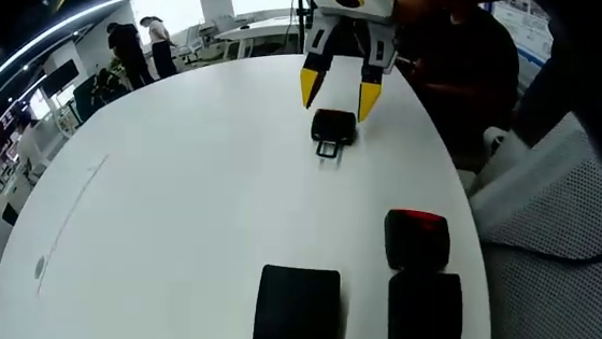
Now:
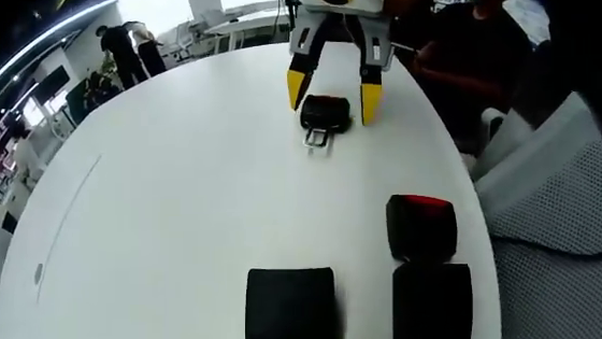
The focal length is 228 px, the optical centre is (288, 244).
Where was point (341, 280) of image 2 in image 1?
[345, 283]
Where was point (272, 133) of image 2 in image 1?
[281, 144]
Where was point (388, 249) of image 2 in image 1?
[385, 258]
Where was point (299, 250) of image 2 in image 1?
[303, 255]
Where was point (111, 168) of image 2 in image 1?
[120, 166]
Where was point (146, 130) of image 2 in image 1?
[156, 132]
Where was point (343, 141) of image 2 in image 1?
[350, 153]
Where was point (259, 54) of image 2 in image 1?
[269, 64]
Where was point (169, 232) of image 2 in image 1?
[179, 233]
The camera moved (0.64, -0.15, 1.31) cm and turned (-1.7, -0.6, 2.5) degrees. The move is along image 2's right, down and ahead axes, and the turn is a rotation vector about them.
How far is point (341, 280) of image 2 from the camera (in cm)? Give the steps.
Same point in image 1: (345, 283)
Lens distortion: small
Without the rotation = (345, 283) rotated by (1.7, 0.6, -2.5) degrees = (349, 274)
Parallax in x = 349 - 341 = 8 px, too small to triangulate
Depth ≈ 15.1 cm
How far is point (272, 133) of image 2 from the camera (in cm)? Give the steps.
Same point in image 1: (281, 144)
Lens distortion: too large to triangulate
Depth ≈ 22.8 cm
